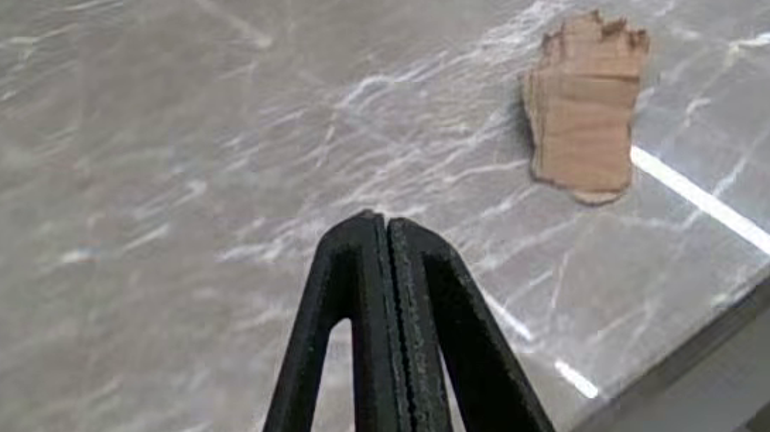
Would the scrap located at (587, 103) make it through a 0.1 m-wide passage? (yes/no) yes
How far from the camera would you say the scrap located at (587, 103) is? 41.5 cm
